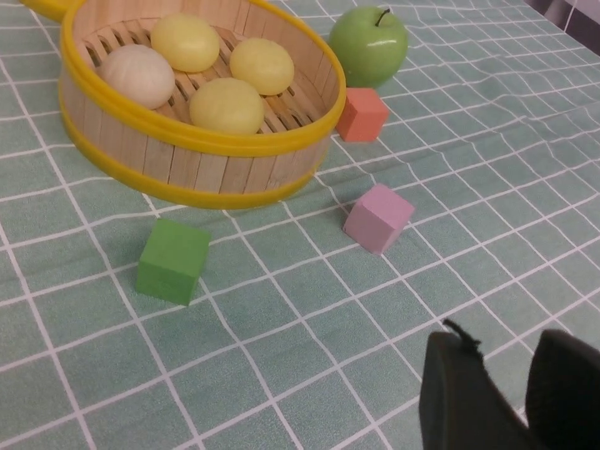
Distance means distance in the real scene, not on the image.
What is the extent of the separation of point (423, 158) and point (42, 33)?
36.1 centimetres

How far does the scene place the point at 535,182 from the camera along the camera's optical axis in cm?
58.4

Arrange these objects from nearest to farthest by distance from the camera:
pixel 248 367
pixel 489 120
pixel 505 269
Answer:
pixel 248 367 < pixel 505 269 < pixel 489 120

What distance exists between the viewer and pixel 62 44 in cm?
38.7

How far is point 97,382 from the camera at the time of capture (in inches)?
11.61

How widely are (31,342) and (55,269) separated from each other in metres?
0.050

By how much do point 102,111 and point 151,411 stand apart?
19.5 centimetres

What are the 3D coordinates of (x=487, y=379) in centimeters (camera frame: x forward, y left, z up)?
(9.7, -3.2, -2.6)

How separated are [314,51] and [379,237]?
189 mm

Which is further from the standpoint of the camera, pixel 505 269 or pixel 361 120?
pixel 361 120

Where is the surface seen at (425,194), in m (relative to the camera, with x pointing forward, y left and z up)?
(0.511, -0.112, 0.027)

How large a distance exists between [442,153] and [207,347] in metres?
0.341

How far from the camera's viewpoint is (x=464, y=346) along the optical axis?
0.107 m

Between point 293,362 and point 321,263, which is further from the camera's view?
point 321,263

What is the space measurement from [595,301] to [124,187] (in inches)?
15.33

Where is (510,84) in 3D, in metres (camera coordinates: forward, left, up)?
(0.736, -0.268, 0.179)

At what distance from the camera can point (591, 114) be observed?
0.747 metres

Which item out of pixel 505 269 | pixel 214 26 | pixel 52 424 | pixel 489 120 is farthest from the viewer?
pixel 489 120

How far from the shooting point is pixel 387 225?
41.6cm

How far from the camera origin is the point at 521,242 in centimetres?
50.5

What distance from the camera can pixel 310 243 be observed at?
417 mm

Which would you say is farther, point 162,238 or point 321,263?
point 321,263

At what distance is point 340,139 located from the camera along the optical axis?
530mm
